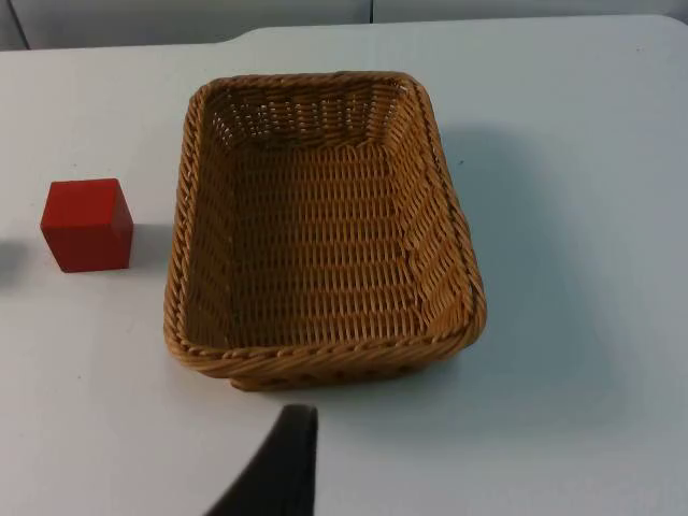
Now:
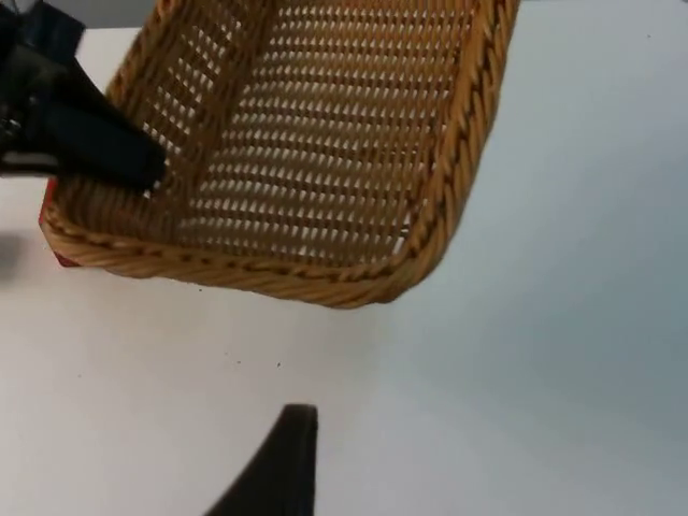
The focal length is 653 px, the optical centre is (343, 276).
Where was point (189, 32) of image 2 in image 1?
moved
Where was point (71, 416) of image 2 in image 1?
[70, 416]
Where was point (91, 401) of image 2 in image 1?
[91, 401]
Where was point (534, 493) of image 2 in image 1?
[533, 488]
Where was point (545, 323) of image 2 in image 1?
[541, 323]
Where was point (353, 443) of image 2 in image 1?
[351, 440]
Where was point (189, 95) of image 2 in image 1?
moved
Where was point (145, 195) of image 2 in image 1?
moved
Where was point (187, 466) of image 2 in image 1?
[186, 463]
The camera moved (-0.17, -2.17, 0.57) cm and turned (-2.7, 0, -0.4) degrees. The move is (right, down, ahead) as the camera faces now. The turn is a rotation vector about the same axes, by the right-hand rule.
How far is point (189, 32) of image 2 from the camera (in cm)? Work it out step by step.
Same point in image 1: it moved, so can't triangulate
Depth: about 38.8 cm
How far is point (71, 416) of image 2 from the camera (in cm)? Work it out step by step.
Same point in image 1: (70, 416)
Lens distortion: small
Corrected for the turn = (70, 416) rotated by (2.7, 0, 0.4) degrees = (72, 382)
Shift in y = 382 - 416 = -34 px
Pixels from centre = 382 - 276 = 106 px
Depth = (focal length * move down - pixels from centre * move ahead) / shift = (653 * (-2.17) - 106 * 0.57) / (-34) = (-1417.01 - 60.42) / (-34) = -1477.43 / (-34) = 43.5 cm
